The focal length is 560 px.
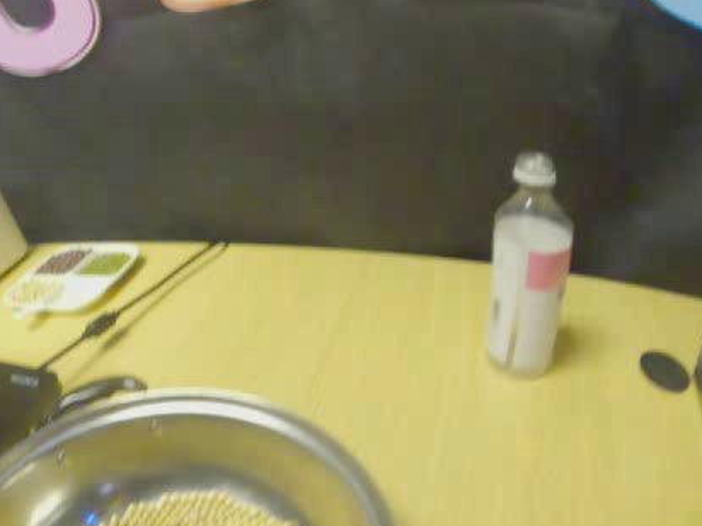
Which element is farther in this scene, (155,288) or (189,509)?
(155,288)

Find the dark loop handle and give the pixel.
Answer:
(97, 388)

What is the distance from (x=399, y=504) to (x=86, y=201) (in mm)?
567

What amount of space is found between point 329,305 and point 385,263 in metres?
0.109

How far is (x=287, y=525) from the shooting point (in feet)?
0.936

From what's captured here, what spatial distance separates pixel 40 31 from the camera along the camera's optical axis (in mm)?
532

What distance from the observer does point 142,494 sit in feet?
0.957

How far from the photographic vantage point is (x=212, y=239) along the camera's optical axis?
2.144 feet

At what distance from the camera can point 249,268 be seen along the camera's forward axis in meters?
0.603

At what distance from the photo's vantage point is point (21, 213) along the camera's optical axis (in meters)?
0.669

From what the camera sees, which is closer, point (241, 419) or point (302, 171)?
point (241, 419)

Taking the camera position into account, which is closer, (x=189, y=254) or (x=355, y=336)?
(x=355, y=336)

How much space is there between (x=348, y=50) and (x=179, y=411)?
40.6 centimetres

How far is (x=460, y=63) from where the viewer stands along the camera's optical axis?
48.0 cm

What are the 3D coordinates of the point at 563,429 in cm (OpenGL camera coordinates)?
(17.2, -12.3, -38.2)

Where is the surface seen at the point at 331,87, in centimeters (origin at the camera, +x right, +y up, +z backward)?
(-0.3, 19.8, -52.9)

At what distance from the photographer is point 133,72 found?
21.89 inches

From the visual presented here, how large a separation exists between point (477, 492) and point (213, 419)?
0.606 ft
